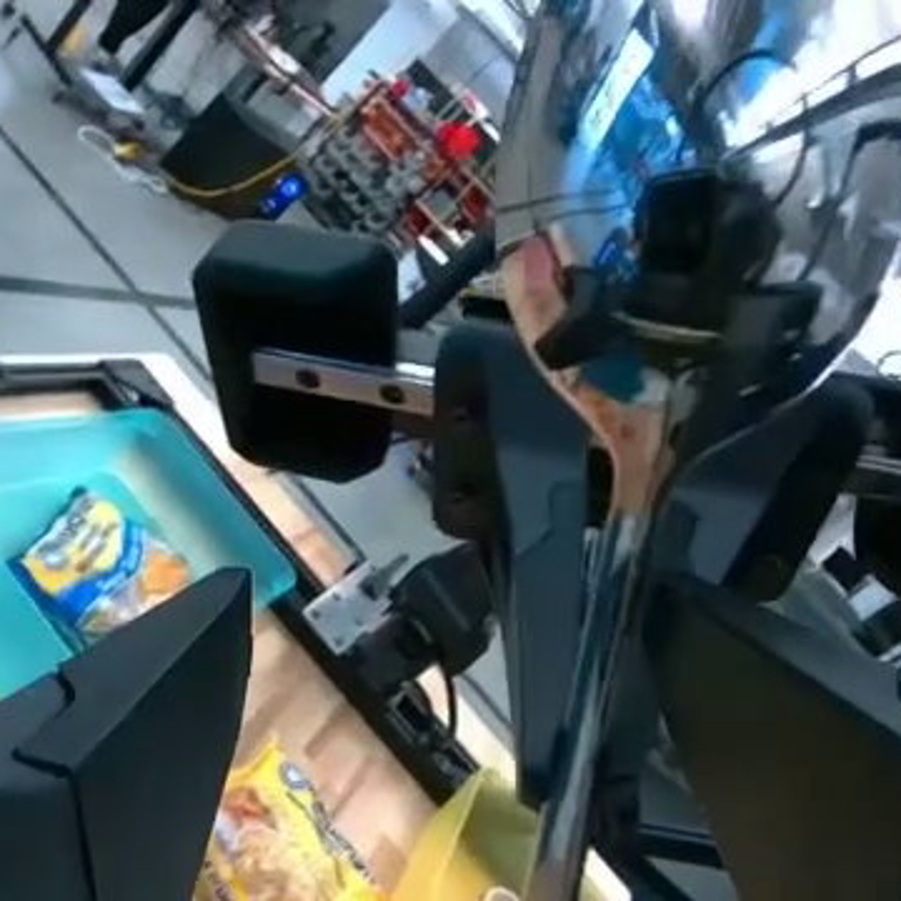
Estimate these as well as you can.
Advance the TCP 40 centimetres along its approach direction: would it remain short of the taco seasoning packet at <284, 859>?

No

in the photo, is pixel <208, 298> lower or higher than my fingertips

Higher

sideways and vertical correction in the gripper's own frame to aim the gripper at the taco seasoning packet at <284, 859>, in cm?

left: 6.8; down: 31.8

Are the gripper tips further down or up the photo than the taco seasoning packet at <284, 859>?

Up

